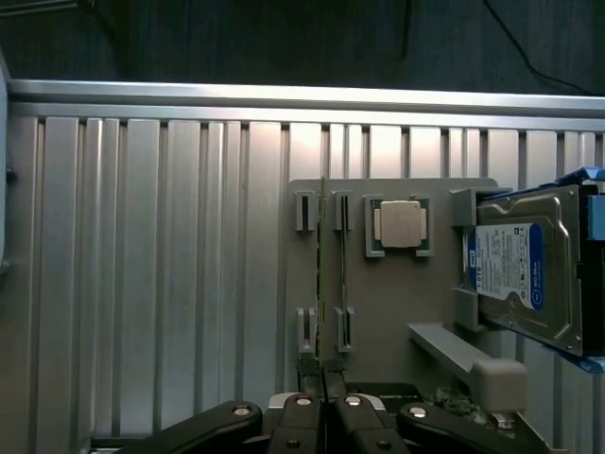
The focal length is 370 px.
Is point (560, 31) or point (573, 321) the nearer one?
point (573, 321)

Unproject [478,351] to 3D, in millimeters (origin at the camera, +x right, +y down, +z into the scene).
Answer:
(134, 91, 280)

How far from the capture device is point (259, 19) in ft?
4.010

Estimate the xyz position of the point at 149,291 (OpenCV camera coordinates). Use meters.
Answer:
(-0.147, 0.059, 0.360)

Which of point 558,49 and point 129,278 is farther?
point 558,49

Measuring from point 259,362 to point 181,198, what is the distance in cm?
17.8

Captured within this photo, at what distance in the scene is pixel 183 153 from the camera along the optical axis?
36.4 cm

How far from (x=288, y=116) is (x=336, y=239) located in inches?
5.11

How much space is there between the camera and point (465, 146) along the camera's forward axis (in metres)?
0.373

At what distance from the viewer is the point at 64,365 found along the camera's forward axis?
357 millimetres

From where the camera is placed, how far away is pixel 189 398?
359mm

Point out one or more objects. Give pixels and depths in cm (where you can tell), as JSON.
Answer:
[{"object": "square silver processor", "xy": [399, 225], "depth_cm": 34.6}, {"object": "tray", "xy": [397, 313], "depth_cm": 35.8}, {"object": "ram", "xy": [322, 285]}, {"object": "blue-labelled hard drive", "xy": [514, 270], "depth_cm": 27.2}]

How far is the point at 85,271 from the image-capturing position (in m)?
0.359

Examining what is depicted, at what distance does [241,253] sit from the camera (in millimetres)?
364

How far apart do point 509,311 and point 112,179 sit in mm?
369

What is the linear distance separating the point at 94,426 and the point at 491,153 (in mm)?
474

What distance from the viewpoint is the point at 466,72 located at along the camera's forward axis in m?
1.248

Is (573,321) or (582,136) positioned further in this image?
(582,136)
